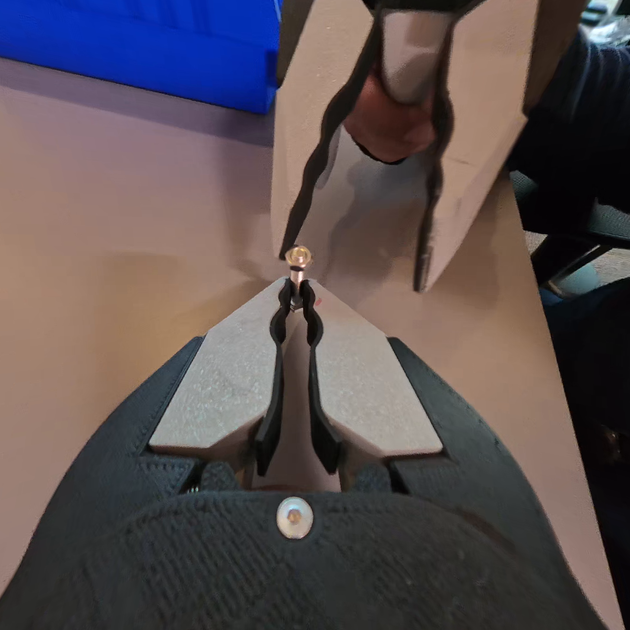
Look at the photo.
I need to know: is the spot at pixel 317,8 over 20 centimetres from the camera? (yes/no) No
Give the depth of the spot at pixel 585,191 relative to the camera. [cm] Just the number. 28
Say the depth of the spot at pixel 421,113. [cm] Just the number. 15
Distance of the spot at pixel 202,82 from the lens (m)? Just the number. 0.23
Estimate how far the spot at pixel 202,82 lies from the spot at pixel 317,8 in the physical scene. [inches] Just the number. 6
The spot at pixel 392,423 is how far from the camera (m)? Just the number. 0.07
